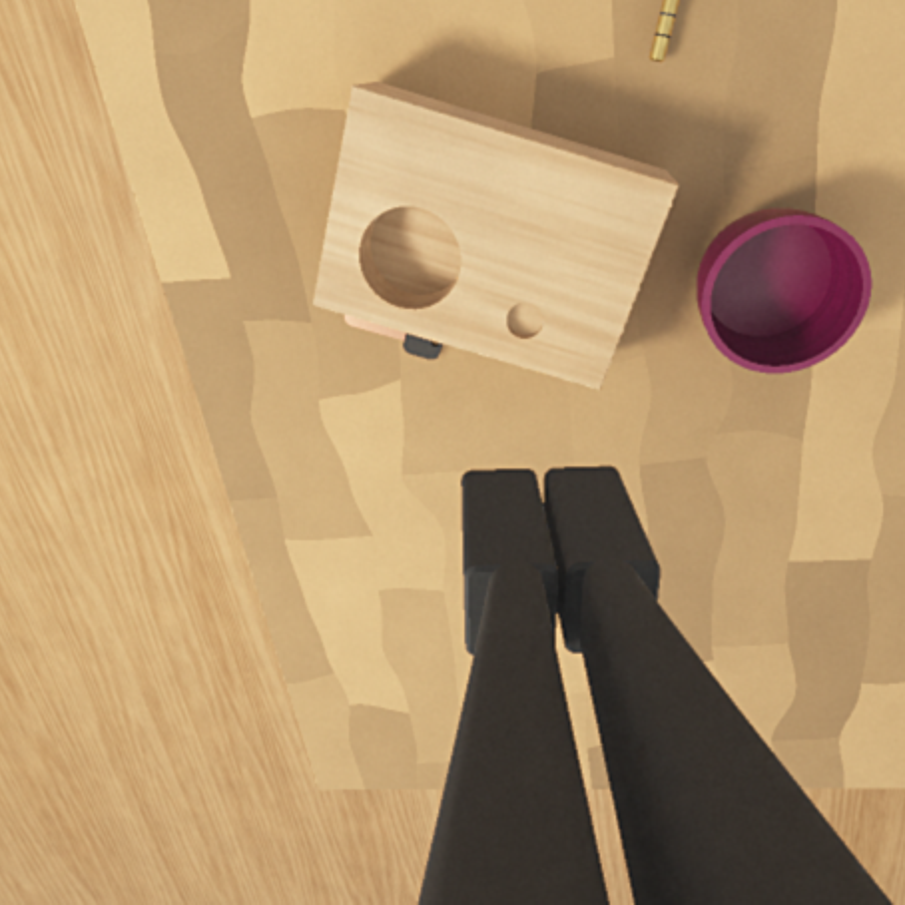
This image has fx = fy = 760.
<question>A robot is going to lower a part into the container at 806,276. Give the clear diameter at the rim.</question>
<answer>Around 6.1 centimeters</answer>
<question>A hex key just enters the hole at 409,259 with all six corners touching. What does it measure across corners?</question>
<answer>Around 4.3 centimeters</answer>
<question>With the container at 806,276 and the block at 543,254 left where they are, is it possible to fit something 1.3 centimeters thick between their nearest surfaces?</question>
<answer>Yes</answer>
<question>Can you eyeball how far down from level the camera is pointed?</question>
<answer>Around 61°</answer>
